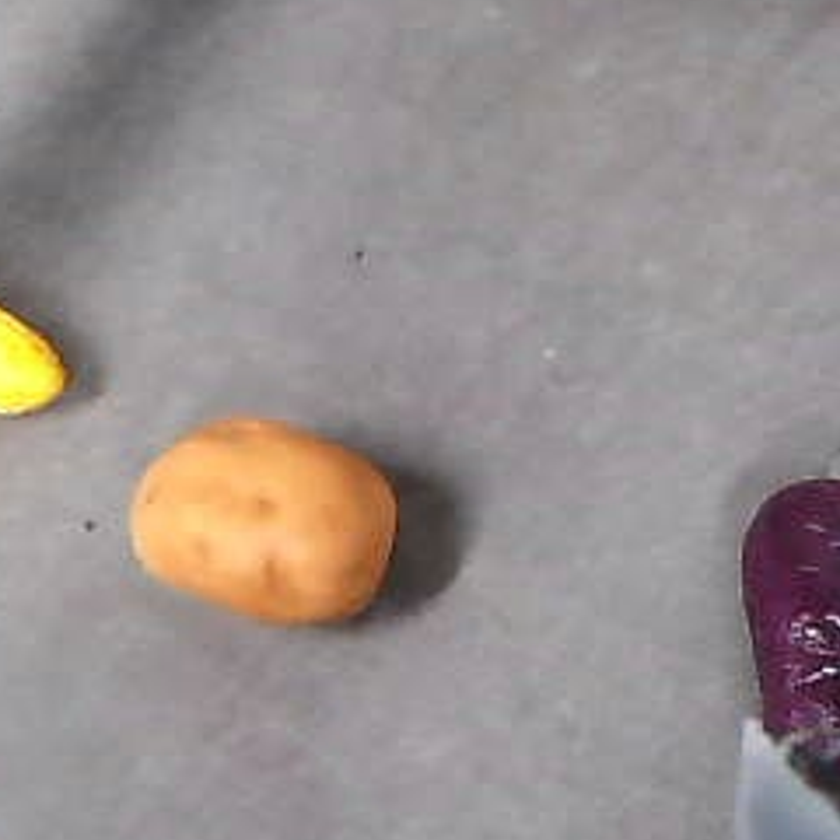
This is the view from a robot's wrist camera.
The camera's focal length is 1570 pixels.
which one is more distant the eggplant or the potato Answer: That would be the potato.
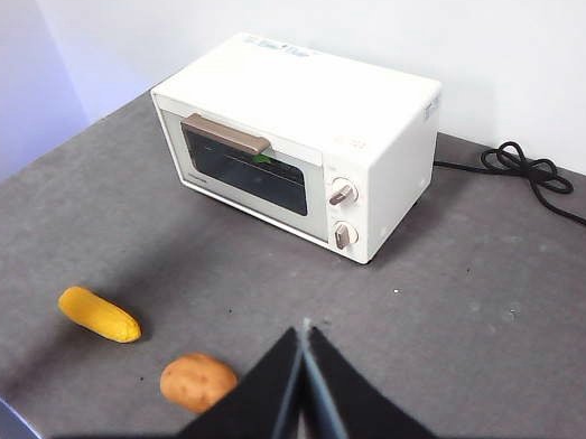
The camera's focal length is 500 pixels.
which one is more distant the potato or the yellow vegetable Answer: That would be the yellow vegetable.
